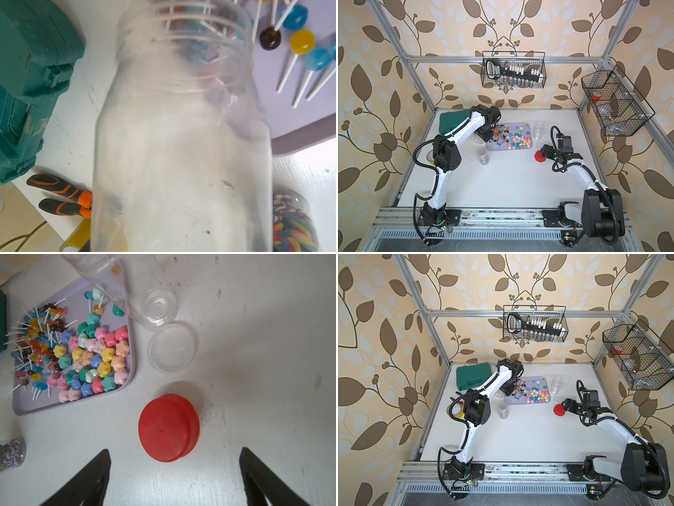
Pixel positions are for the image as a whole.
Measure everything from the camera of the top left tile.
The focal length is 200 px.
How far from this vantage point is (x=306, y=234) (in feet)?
0.482

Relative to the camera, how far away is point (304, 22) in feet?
0.412

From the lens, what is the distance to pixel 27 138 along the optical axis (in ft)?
0.804

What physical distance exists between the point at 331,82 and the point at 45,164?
0.376 metres

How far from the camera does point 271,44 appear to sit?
0.135 metres

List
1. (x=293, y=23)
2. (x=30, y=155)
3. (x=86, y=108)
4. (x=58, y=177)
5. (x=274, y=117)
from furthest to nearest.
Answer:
(x=58, y=177) > (x=30, y=155) > (x=86, y=108) > (x=274, y=117) > (x=293, y=23)

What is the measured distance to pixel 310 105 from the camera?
0.146 metres

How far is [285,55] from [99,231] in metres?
0.153

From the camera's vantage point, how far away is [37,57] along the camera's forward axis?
0.551 feet

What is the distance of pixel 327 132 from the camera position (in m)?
0.148

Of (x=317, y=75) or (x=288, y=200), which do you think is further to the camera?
(x=288, y=200)

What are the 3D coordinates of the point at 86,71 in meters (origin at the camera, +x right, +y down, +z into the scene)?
(-0.086, -0.054, 0.218)

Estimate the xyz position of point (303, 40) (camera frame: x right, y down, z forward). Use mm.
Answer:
(89, -52, 125)

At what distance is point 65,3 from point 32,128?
0.434 ft

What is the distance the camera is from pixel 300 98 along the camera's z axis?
0.147 m

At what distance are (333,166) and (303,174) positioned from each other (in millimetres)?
24

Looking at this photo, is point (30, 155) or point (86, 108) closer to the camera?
point (86, 108)
